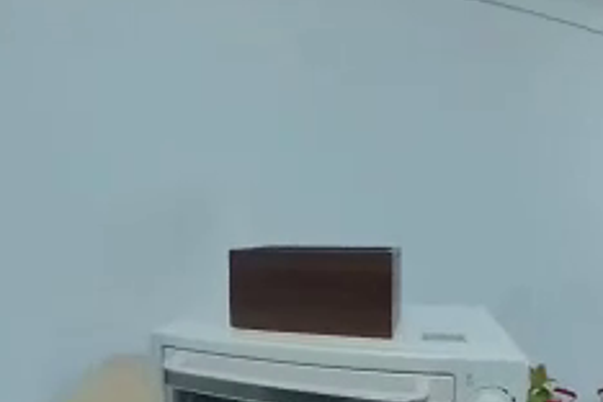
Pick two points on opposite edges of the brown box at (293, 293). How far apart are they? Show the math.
True span ≈ 19.9 cm
Edges: (230, 293), (398, 293)
Apparent span = 398 − 230 = 168 px
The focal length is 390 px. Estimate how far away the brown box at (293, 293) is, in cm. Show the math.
Distance = focal length × true span / apparent span = 390 × 19.9 / 168 = 46.2 cm
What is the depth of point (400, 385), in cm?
35.9
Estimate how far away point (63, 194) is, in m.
1.190
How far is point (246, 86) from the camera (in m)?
1.295
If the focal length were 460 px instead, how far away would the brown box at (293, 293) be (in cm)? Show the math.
Distance = focal length × true span / apparent span = 460 × 19.9 / 168 = 54.5 cm
